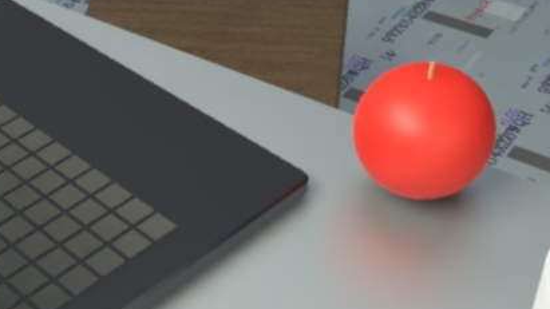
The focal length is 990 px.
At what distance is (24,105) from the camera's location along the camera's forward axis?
64.3 centimetres

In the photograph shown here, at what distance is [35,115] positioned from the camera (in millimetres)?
634

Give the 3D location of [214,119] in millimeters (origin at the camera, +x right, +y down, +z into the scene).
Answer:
(-38, -22, 631)

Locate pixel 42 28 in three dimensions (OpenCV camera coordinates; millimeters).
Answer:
(-169, -92, 715)

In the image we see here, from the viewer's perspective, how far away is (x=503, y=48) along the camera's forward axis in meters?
2.409

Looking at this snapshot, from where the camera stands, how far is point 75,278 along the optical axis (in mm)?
522

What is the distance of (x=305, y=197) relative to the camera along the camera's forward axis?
59.7 centimetres

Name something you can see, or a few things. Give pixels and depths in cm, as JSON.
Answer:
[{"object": "laptop", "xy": [0, 139], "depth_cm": 61.3}]

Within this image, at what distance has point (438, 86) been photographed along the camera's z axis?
1.831 feet

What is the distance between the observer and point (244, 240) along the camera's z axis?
22.36 inches

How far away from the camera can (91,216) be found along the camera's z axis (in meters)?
0.560
